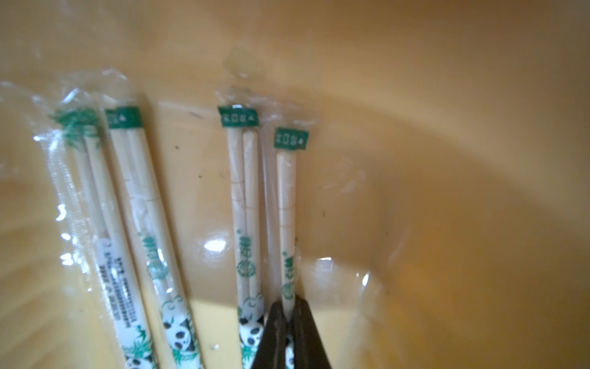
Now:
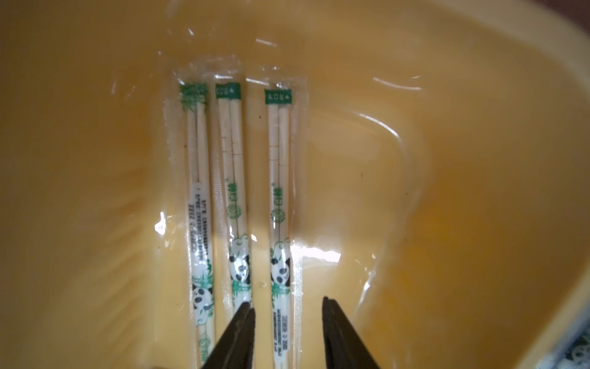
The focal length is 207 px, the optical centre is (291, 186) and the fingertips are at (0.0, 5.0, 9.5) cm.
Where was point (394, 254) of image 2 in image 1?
[373, 308]
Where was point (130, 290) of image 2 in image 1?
[48, 364]
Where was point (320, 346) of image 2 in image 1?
out of view
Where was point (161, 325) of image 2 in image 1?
out of view
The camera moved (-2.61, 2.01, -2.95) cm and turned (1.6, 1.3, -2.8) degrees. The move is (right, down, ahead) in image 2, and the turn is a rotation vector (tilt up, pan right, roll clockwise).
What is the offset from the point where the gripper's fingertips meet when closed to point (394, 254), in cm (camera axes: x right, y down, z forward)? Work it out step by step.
Same point in image 1: (373, 308)
Lens distortion: small
Corrected for the turn = (373, 308) rotated by (-1.6, -1.3, 2.8) degrees = (363, 319)
Shift in y = 319 - 254 = 65 px
Pixels from centre = 319 - 186 = 133 px
Depth = (focal length · move down - pixels from centre · move ahead) / shift = (207 · 2.01 - 133 · (-2.95)) / 65 = (416.07 - (-392.35)) / 65 = 808.42 / 65 = 12.4 cm
Right of the camera ≈ 6.1 cm
Down from the camera ≈ 3.8 cm
Offset = (right, down, depth) - fingertips = (6.1, 3.8, 12.4) - (0.0, 5.0, 9.5) = (6.1, -1.2, 2.9) cm
If I closed now, would that point be between the fingertips? no
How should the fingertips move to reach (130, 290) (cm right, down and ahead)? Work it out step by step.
Same point in image 1: (48, 364)
Lens distortion: small
Corrected for the turn = (48, 364) rotated by (-1.6, -1.3, 2.8) degrees = (21, 367)
Shift in x = 21 - 130 = -109 px
Pixels from centre = 21 - 291 = -270 px
Depth = (focal length · move right - pixels from centre · move ahead) / shift = (207 · (-2.61) - (-270) · (-2.95)) / (-109) = (-540.27 - 796.5) / (-109) = -1336.77 / (-109) = 12.3 cm
Right of the camera ≈ -9.6 cm
Down from the camera ≈ 5.8 cm
Offset = (right, down, depth) - fingertips = (-9.6, 5.8, 12.3) - (0.0, 5.0, 9.5) = (-9.6, 0.8, 2.8) cm
If I closed now, would that point be between the fingertips? no
